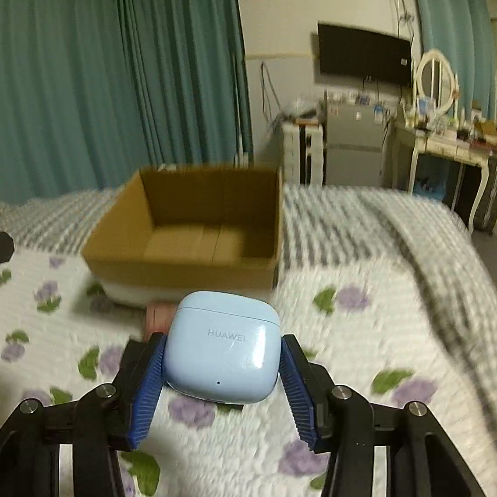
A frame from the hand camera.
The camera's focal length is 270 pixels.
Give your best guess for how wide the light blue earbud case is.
roughly 4.5 cm
